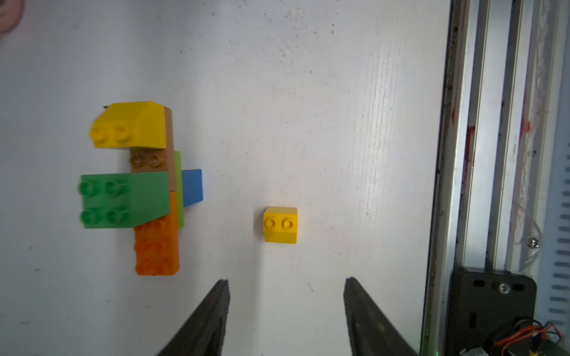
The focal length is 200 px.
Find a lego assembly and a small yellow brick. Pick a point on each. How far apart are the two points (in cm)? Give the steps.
Lego assembly: pixel (138, 184), depth ~ 12.9 cm
Small yellow brick: pixel (280, 225), depth ~ 18.3 cm
Gap across the image ~ 9.8 cm
Depth gap = 18.3 - 12.9 = 5.4 cm
Straight-line distance = sqrt(gap across the image**2 + depth gap**2) = sqrt(9.8**2 + 5.4**2) = 11.2 cm
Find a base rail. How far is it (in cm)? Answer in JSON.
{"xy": [480, 154], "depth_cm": 19.6}
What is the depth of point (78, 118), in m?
0.22
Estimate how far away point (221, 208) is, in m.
0.22
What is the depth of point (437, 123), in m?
0.20
